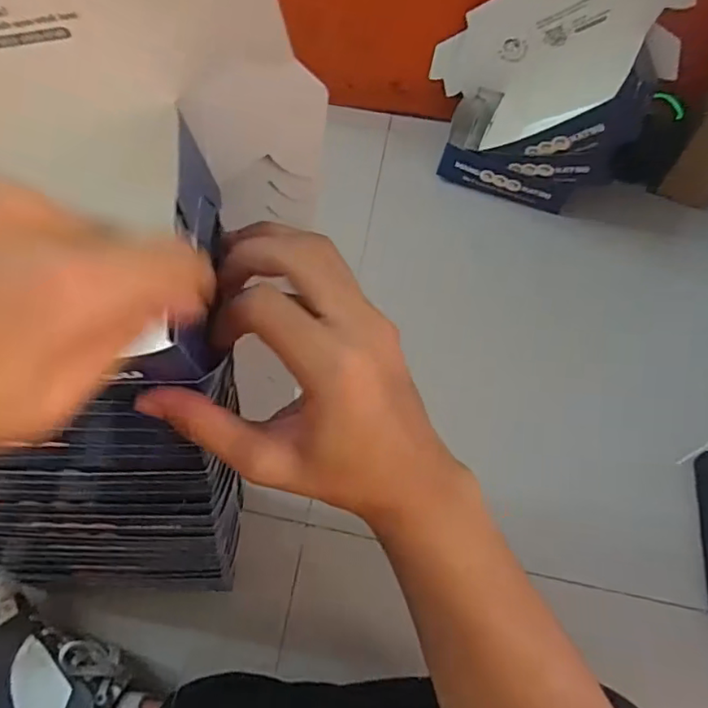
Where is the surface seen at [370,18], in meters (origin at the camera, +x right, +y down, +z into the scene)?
(0.024, -0.524, 0.879)

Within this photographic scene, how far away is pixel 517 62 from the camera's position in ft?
2.549

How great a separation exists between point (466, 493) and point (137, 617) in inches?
16.29

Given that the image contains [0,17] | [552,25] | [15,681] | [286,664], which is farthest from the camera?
[552,25]

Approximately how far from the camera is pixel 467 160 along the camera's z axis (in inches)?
31.00

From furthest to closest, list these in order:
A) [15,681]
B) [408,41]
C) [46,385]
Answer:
[408,41]
[15,681]
[46,385]

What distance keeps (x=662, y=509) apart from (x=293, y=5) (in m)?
0.826

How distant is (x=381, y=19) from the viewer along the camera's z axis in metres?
0.882

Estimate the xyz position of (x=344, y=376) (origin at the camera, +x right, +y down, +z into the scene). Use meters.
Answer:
(-0.004, 0.008, 0.221)

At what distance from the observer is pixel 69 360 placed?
15.2 cm

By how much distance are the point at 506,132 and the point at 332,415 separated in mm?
759

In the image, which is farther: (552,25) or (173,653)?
(552,25)

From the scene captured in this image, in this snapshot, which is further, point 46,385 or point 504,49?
point 504,49

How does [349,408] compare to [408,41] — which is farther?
[408,41]

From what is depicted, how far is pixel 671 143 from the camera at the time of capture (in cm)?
81.5

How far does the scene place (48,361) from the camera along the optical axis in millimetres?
145

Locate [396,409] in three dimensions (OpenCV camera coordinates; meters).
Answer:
(0.017, 0.022, 0.239)

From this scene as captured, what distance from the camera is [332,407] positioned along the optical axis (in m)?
0.223

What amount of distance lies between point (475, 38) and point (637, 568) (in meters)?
0.669

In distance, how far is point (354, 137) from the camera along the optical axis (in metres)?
0.886

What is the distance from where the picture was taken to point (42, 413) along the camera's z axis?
15.4 cm

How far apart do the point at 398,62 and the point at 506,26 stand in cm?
22.2

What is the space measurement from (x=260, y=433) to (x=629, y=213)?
31.44 inches
